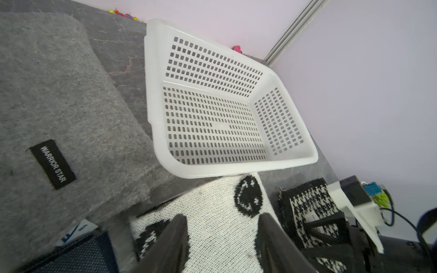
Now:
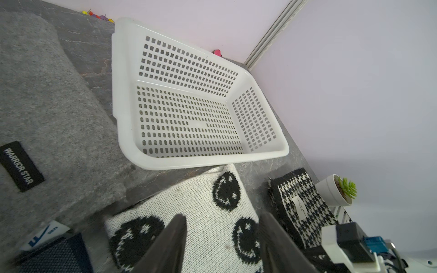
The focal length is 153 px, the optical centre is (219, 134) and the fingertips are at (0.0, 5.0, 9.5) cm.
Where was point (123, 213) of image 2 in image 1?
[147, 215]
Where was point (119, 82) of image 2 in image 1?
[152, 85]
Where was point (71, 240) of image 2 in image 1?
[99, 238]
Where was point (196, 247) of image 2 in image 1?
[218, 254]
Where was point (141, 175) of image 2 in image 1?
[163, 174]
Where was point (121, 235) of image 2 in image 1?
[146, 238]
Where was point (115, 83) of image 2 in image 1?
[148, 86]
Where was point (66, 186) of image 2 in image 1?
[95, 186]
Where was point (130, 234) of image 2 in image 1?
[154, 237]
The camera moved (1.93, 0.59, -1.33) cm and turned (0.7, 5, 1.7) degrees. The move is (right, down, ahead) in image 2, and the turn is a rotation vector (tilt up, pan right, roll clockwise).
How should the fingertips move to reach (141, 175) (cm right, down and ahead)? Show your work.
Match in image 1: (163, 174)
Lens distortion: small
With the camera's turn undone = (163, 174) rotated by (-0.7, -5, -1.7) degrees = (148, 179)
Parallax in x = 148 − 141 = 7 px, too small to triangulate
Estimated depth ≈ 25.2 cm
Right of the camera ≈ -12.9 cm
Down from the camera ≈ 6.3 cm
Offset = (right, down, depth) − fingertips = (-12.9, 6.3, 25.2) − (0.0, 5.0, 9.5) = (-12.9, 1.3, 15.7) cm
Between the fingers? no
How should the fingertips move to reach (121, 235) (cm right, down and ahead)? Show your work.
Match in image 1: (146, 238)
Lens distortion: small
With the camera's turn undone = (146, 238) rotated by (-0.7, -5, -1.7) degrees = (132, 248)
Parallax in y = 248 − 235 = 13 px
Pixels from centre = 248 − 134 = 114 px
Depth = (focal length × move down − pixels from centre × move ahead) / parallax = (153 × 0.59 − 114 × (-1.33)) / 13 = (90.27 − (-151.62)) / 13 = 241.89 / 13 = 18.6 cm
Right of the camera ≈ -11.9 cm
Down from the camera ≈ 11.6 cm
Offset = (right, down, depth) − fingertips = (-11.9, 11.6, 18.6) − (0.0, 5.0, 9.5) = (-11.9, 6.6, 9.1) cm
Between the fingers? no
